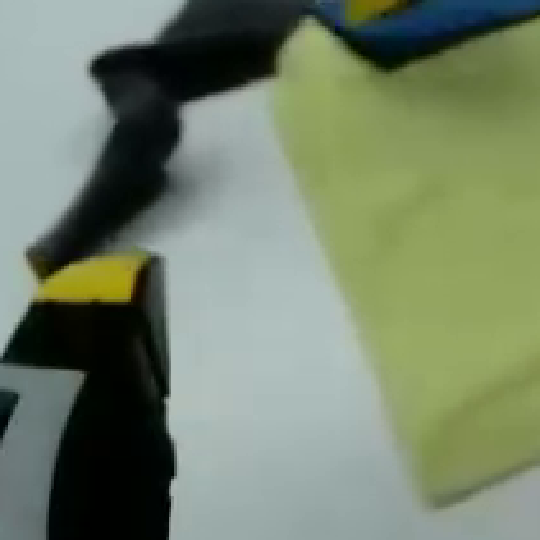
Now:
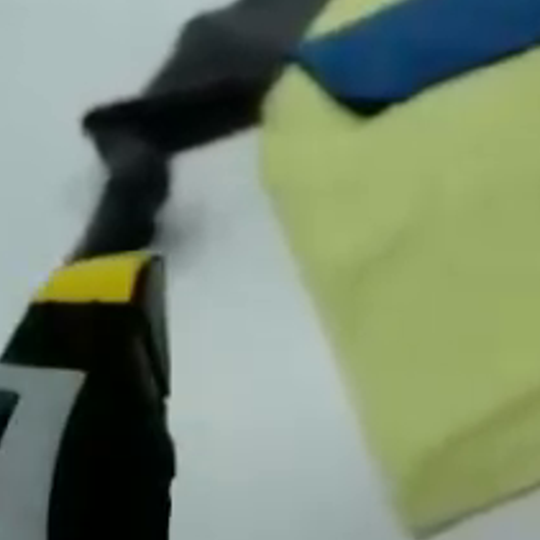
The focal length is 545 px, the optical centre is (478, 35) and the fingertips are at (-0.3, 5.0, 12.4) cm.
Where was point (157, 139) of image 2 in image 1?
[168, 84]
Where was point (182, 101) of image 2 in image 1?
[196, 48]
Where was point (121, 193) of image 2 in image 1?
[129, 138]
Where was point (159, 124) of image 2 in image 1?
[172, 69]
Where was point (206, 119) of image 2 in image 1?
[220, 67]
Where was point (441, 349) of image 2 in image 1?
[461, 307]
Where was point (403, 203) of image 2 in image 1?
[422, 158]
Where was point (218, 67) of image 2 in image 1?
[233, 18]
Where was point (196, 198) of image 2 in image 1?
[208, 147]
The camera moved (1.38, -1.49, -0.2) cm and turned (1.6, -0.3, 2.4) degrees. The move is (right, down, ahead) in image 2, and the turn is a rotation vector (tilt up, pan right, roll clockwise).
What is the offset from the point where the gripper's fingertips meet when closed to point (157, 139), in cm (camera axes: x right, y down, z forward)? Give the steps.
Match in image 1: (168, 84)
Lens distortion: too large to triangulate
Depth ≈ 26.2 cm
Right of the camera ≈ -17.9 cm
Down from the camera ≈ 5.8 cm
From the fingertips = (right, down, depth) - fingertips = (-17.9, 5.8, 26.2) - (-0.3, 5.0, 12.4) = (-17.6, 0.8, 13.8) cm
Is that point where the fingertips would close? no
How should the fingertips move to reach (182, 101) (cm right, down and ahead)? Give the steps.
Match in image 1: (196, 48)
Lens distortion: too large to triangulate
Depth ≈ 27.0 cm
Right of the camera ≈ -16.5 cm
Down from the camera ≈ 3.6 cm
From the fingertips = (right, down, depth) - fingertips = (-16.5, 3.6, 27.0) - (-0.3, 5.0, 12.4) = (-16.2, -1.4, 14.6) cm
Is that point where the fingertips would close? no
